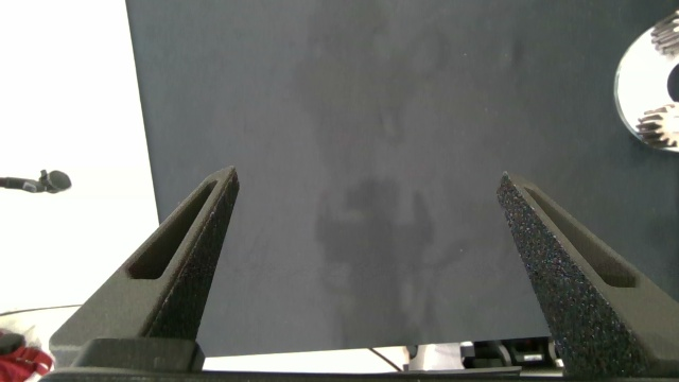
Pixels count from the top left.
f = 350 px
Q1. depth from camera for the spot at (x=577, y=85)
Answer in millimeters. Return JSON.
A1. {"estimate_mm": 372}

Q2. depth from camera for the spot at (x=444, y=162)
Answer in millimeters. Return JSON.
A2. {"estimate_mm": 390}

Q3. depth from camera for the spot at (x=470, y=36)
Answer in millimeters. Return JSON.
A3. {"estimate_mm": 380}

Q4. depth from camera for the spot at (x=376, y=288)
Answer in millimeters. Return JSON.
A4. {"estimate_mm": 406}

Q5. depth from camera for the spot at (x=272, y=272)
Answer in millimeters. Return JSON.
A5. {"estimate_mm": 418}

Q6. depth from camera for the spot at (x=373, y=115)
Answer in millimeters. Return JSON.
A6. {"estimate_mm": 395}

